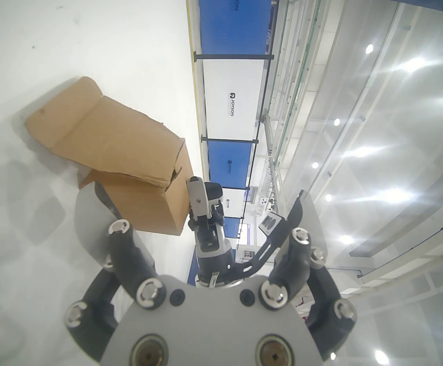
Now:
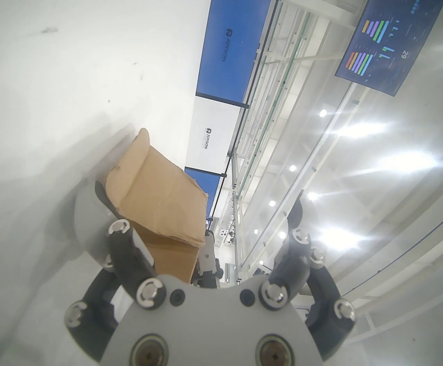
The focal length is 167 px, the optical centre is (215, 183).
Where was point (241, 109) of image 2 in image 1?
[265, 61]
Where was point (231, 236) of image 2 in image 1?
[271, 203]
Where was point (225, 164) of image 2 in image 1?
[255, 129]
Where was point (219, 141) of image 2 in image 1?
[246, 105]
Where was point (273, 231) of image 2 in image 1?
[317, 194]
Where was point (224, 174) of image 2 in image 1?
[255, 140]
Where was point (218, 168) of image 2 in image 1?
[248, 135]
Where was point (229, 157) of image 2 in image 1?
[258, 121]
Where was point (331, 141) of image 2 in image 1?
[381, 83]
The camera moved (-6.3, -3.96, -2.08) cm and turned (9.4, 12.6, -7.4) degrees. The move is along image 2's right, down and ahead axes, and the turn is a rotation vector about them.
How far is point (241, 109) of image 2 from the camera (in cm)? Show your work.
Match in image 1: (265, 61)
Lens distortion: small
Without the rotation = (265, 61) rotated by (-9.4, -12.6, 7.4) degrees = (236, 107)
Disparity in x = 236 - 241 = -5 px, too small to triangulate
Estimated depth ≈ 283.8 cm
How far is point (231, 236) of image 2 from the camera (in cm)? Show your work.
Match in image 1: (271, 203)
Lens distortion: small
Without the rotation = (271, 203) rotated by (-9.4, -12.6, 7.4) degrees = (229, 235)
Disparity in x = 229 - 231 = -2 px, too small to triangulate
Estimated depth ≈ 753.2 cm
